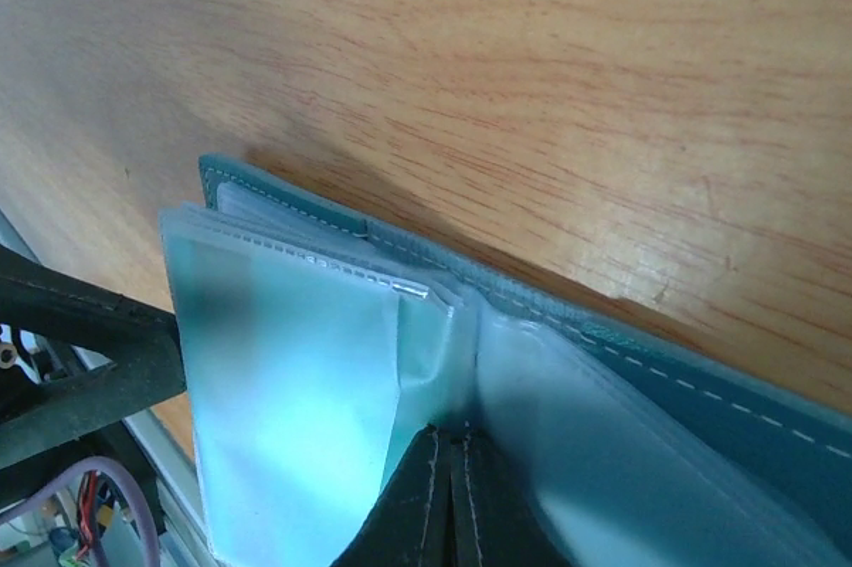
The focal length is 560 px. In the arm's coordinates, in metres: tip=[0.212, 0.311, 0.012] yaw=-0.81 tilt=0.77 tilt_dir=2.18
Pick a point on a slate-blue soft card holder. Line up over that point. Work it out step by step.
Slate-blue soft card holder: pixel (838, 467)
Spot straight below the gripper: (469, 446)
Error right in the picture ≈ 0.051 m
Error up in the picture ≈ 0.026 m, after correcting for the viewing angle (in raw pixels, the point is below the landing spot)
Picture right, in the arm's axes = (cos(yaw), sin(yaw)) = (cos(-0.81), sin(-0.81)) = (0.689, -0.724)
Picture up, in the arm's axes = (-sin(yaw), cos(yaw)) = (0.724, 0.689)
Move = error right * picture right + error up * picture up = 0.051 * (0.689, -0.724) + 0.026 * (0.724, 0.689) = (0.054, -0.019) m
Goal = tip + move = (0.212, 0.311) + (0.054, -0.019) = (0.266, 0.292) m
Length of the move = sqrt(0.054^2 + (-0.019)^2) = 0.057 m
Lined up to begin with (within 0.02 m)? 0.057 >= 0.02, so no
